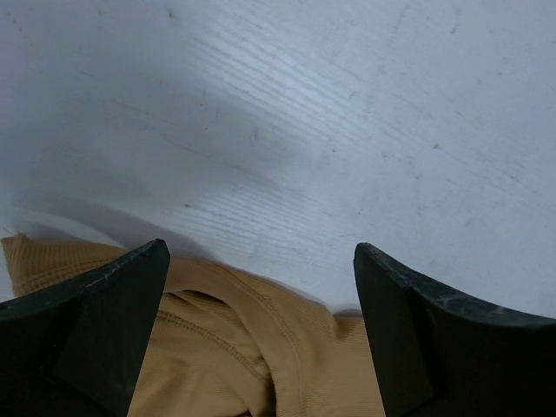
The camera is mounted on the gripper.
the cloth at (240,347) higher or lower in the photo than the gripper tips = lower
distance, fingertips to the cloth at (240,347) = 10 centimeters
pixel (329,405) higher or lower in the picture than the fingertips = lower
